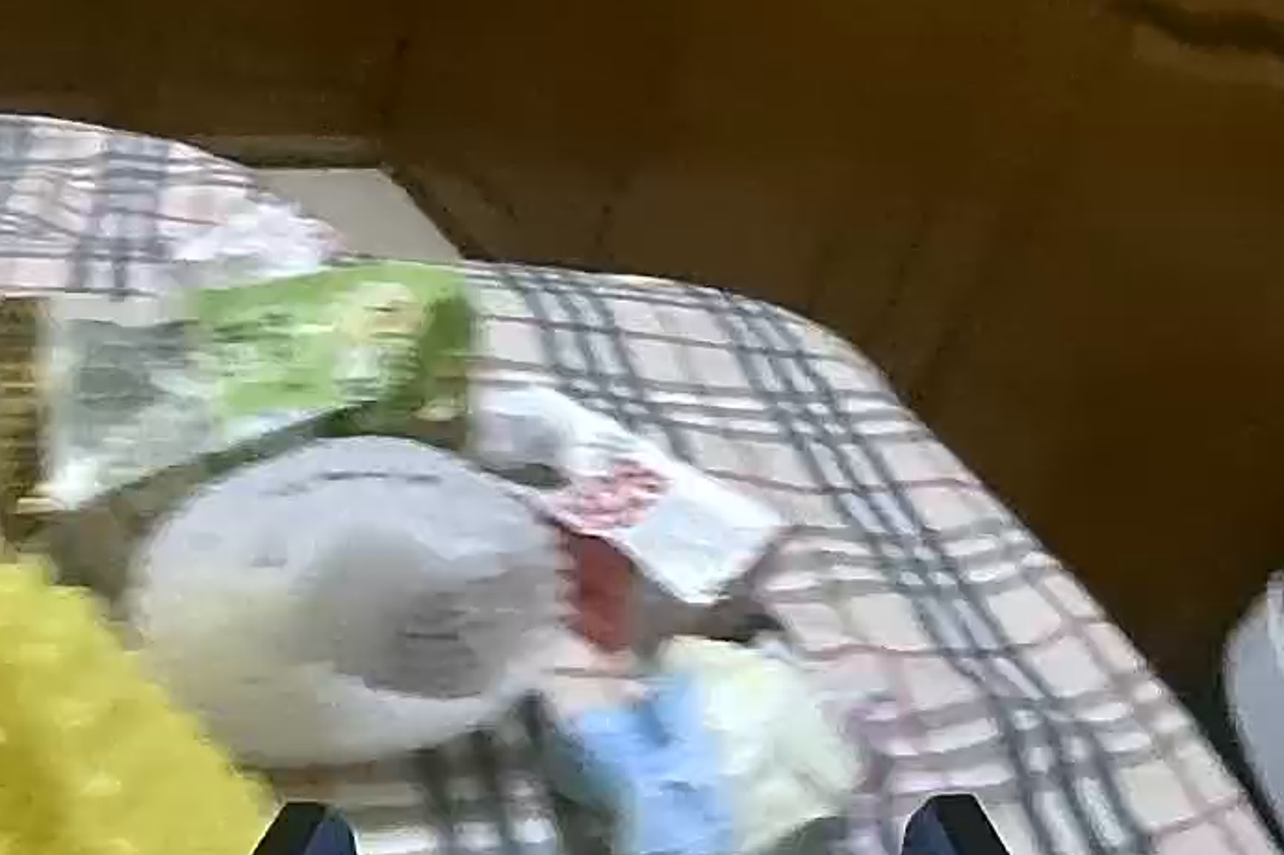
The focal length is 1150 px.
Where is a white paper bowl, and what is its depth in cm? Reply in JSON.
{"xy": [349, 614], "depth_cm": 20.9}
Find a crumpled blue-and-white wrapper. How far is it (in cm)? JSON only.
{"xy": [700, 803], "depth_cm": 20.0}
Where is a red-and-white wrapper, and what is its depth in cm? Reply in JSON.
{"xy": [657, 516], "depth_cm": 29.4}
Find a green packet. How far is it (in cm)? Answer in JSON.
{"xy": [256, 377], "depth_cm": 24.7}
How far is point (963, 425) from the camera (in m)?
0.878
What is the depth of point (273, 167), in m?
1.491
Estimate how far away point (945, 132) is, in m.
0.836
